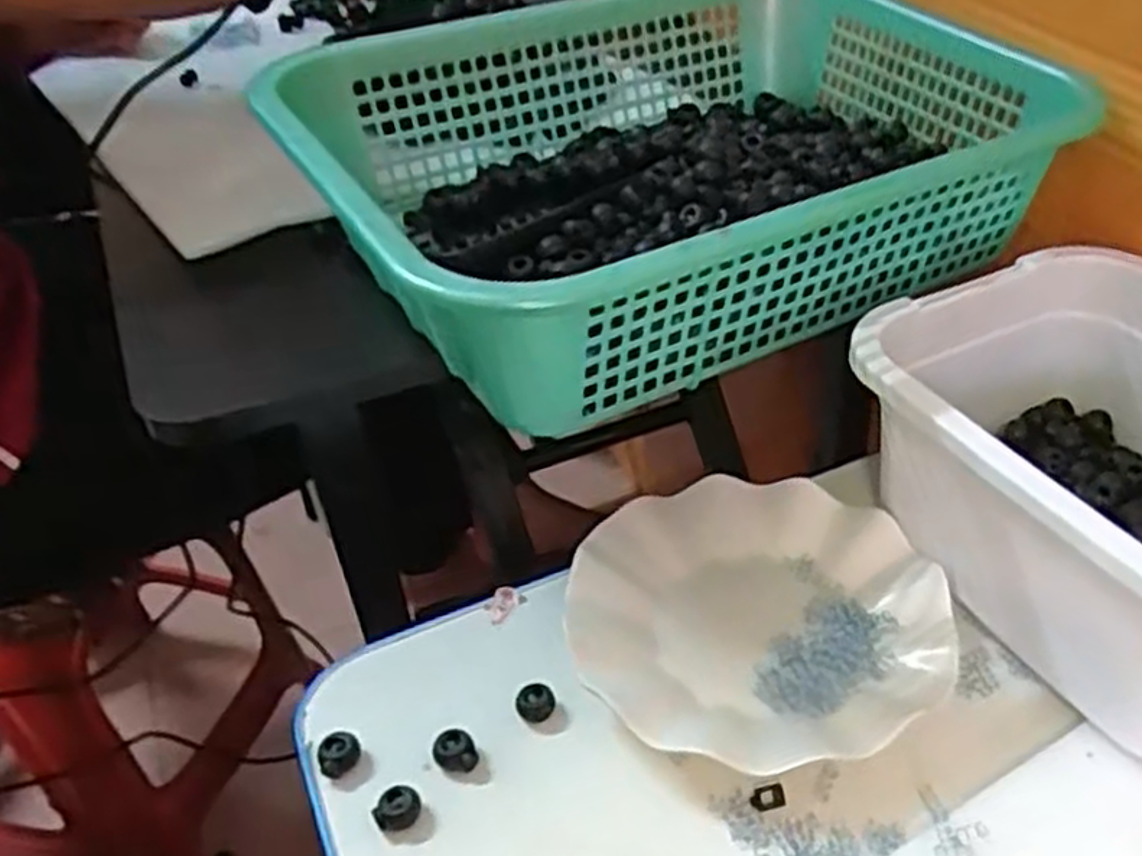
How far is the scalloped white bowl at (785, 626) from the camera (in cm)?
50.0
